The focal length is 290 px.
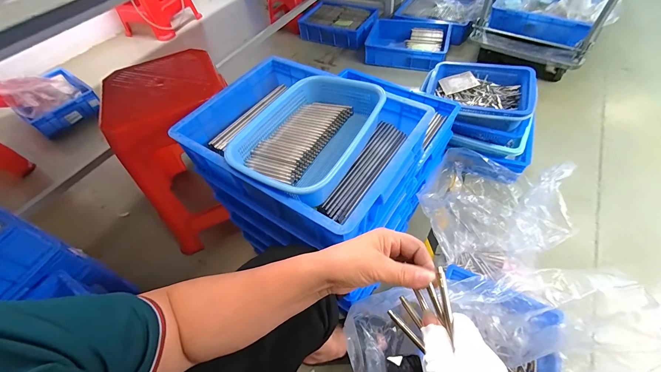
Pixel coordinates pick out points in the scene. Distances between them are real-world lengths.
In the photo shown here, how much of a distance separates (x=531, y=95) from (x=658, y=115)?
2.454ft

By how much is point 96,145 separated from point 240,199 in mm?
1128

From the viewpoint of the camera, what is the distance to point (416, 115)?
0.55 m

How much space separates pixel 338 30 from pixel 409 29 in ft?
1.29

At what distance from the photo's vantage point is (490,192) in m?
0.94

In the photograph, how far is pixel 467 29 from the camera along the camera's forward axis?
4.848 ft

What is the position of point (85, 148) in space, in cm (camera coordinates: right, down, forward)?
(-110.6, -17.1, 130.1)

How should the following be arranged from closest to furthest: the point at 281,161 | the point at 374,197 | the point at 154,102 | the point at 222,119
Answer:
the point at 374,197, the point at 281,161, the point at 222,119, the point at 154,102

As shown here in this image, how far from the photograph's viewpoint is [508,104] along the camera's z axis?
92.0 centimetres

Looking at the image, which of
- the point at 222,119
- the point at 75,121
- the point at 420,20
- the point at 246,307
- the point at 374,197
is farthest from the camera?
the point at 420,20

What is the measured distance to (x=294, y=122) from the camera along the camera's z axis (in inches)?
23.02

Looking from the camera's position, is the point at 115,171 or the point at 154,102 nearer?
the point at 154,102

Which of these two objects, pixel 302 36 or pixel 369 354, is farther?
pixel 302 36

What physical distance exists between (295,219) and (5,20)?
0.45 metres

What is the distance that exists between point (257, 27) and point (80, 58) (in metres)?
1.08

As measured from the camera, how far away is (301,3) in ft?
5.69

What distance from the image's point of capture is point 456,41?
1518mm

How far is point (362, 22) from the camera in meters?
1.63

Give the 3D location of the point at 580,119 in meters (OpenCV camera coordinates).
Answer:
(0.998, -0.265, 1.149)

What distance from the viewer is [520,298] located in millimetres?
521

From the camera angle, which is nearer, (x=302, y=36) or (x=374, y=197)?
(x=374, y=197)

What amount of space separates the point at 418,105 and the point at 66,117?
153.6 cm

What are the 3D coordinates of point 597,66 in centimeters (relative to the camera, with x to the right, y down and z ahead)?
(118.3, -52.8, 127.4)
